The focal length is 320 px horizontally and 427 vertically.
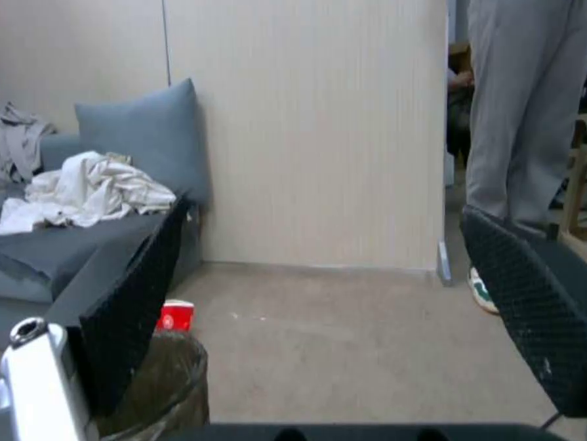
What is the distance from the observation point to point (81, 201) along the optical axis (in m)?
1.302

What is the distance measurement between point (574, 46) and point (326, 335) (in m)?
1.014

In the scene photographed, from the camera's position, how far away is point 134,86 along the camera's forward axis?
161.4 cm

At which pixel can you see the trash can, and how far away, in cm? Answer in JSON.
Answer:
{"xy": [160, 384], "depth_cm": 62.5}

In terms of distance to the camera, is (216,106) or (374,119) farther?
(216,106)

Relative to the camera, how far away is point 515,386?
782mm

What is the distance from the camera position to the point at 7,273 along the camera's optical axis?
0.991m

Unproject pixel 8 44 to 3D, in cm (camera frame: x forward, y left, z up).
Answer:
(177.2, 154.3, 71.5)

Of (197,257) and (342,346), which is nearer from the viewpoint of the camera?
(342,346)

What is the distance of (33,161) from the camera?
5.537ft

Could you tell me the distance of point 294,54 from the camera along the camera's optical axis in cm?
138.5

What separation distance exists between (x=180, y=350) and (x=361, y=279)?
94.3 centimetres

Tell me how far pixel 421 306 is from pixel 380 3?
89.8 centimetres

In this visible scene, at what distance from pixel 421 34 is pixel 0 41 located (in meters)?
2.166

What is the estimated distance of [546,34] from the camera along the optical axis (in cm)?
93.7

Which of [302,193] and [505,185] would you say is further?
[302,193]

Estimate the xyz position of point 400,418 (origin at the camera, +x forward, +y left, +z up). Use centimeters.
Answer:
(75.2, -25.3, -35.2)

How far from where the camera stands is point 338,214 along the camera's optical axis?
1.455m
